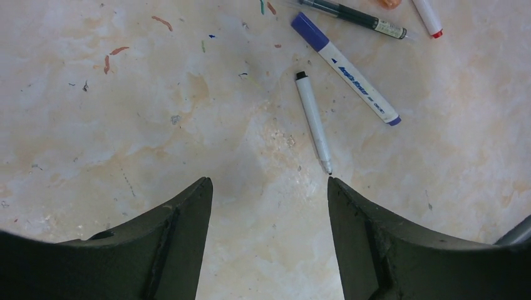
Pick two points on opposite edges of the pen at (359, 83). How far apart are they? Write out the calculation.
Physical size: about 12.2 cm
Opposite edges: (295, 17), (398, 123)
Size in the image = sqrt((398 - 295)^2 + (123 - 17)^2) = 148 px
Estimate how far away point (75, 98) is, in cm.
17.0
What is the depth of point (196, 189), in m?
0.12
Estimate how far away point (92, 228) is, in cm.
17.9
